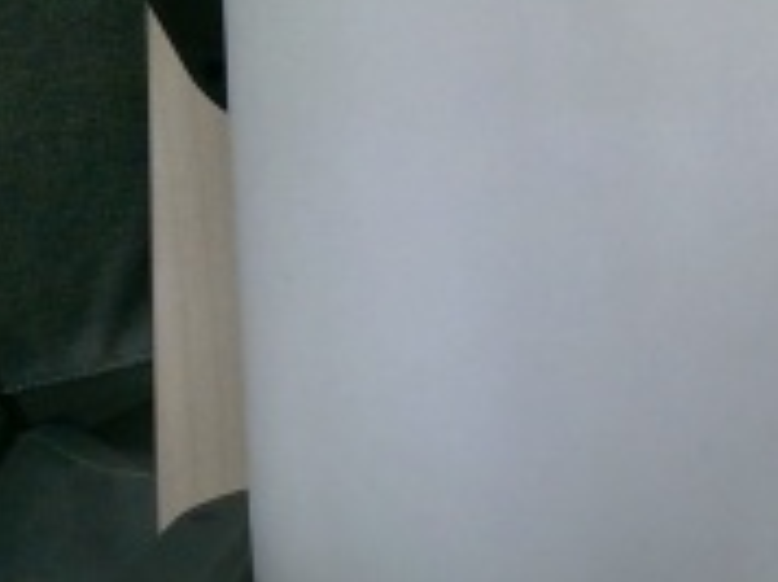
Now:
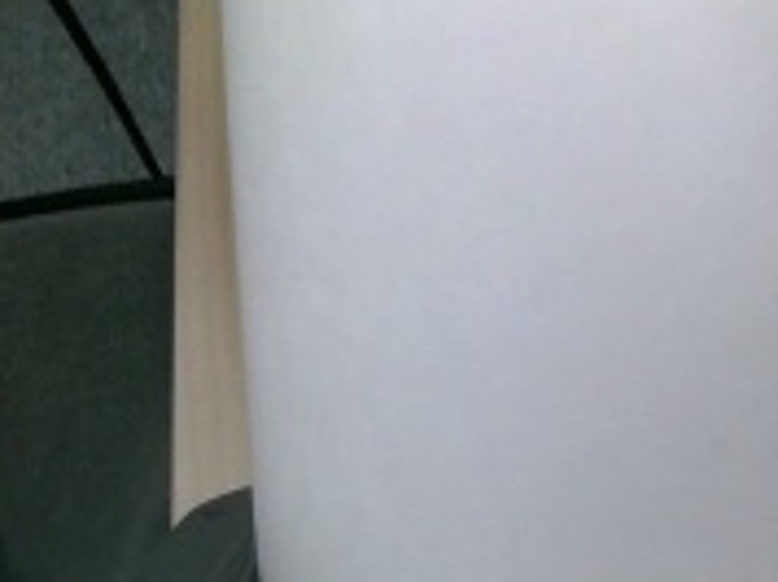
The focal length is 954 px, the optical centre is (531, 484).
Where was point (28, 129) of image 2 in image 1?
out of view
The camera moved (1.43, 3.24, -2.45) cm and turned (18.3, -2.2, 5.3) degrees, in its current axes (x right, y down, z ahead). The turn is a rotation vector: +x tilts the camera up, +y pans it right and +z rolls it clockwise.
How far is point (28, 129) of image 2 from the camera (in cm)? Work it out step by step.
Same point in image 1: out of view, so can't triangulate
Depth by eye ≈ 110.6 cm
